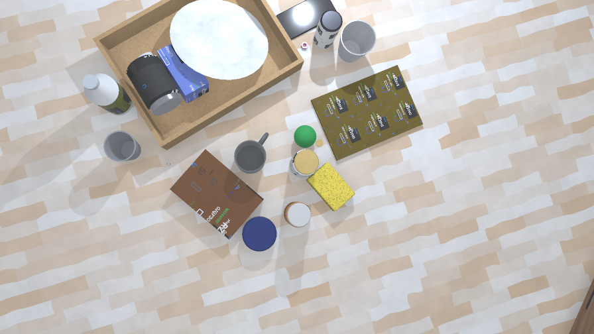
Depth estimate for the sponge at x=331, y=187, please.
1.144 m
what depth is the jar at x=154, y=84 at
1.020 m
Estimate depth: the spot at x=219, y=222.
1.113 m
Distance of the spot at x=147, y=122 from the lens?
1.071 m
